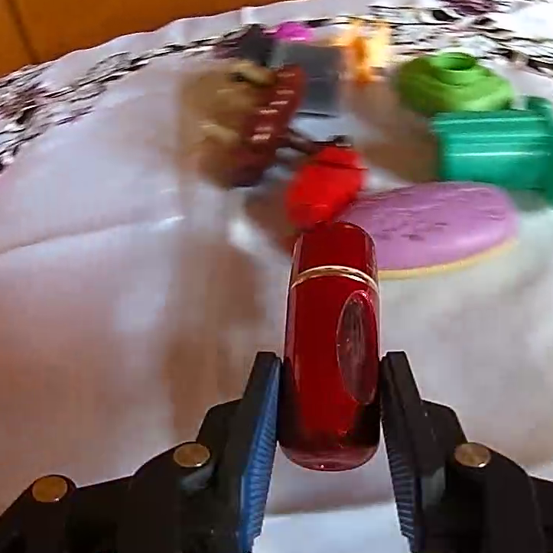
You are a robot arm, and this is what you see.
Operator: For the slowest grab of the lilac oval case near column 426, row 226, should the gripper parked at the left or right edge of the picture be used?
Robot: left
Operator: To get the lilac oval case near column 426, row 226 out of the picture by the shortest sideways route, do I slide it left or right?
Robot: right
